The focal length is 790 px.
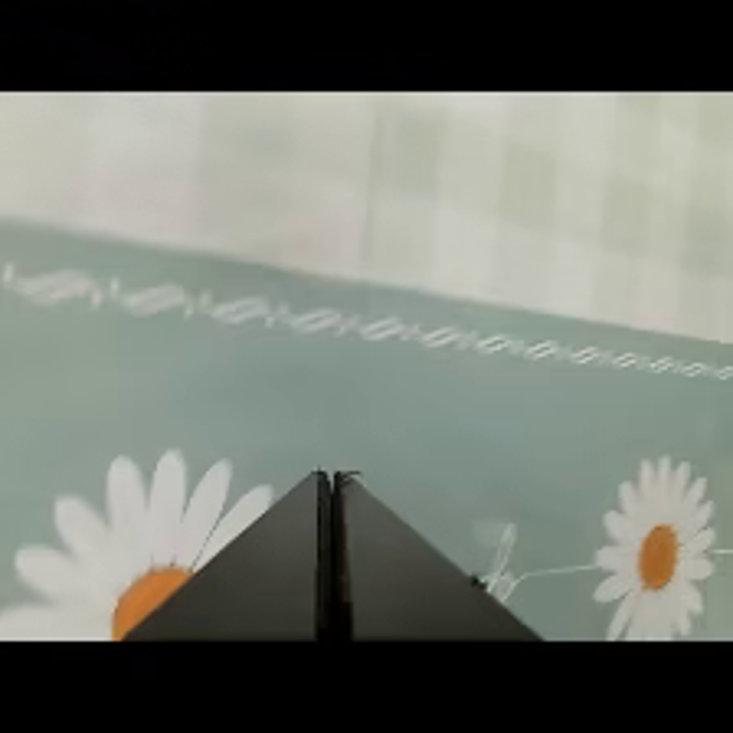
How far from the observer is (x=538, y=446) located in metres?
0.400

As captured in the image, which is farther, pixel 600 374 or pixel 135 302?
pixel 600 374

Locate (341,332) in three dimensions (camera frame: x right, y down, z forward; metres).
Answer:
(0.000, -0.020, 0.328)

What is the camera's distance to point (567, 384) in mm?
410

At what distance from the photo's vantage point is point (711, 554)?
494 mm

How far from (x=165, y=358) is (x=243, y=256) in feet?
0.162

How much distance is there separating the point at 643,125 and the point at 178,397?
305mm

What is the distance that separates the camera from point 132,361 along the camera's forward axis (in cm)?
27.8

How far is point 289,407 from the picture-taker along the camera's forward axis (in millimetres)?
316

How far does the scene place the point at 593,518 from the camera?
1.404ft

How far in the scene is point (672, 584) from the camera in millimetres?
472

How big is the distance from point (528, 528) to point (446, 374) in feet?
0.322

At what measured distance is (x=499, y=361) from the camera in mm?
380

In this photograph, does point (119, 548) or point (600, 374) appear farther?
point (600, 374)

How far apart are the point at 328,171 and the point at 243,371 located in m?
0.088

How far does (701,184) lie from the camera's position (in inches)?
18.35

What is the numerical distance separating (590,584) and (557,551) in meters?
0.035

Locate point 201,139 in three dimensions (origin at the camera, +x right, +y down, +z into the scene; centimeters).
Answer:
(-5.1, -8.7, 28.5)

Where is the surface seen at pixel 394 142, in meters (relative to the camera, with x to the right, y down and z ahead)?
(0.022, -0.101, 0.334)

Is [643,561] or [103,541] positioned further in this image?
[643,561]

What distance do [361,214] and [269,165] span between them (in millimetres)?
47
